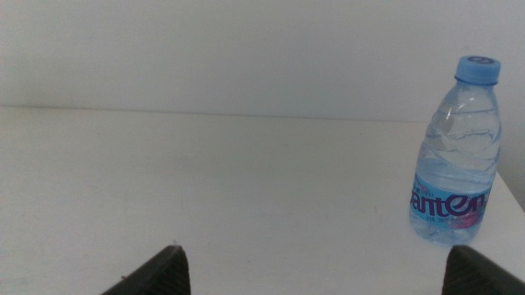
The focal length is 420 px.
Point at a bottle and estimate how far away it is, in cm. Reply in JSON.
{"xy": [459, 150], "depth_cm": 34.5}
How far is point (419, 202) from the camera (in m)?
0.377
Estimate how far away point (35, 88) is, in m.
0.643
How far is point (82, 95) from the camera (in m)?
0.644
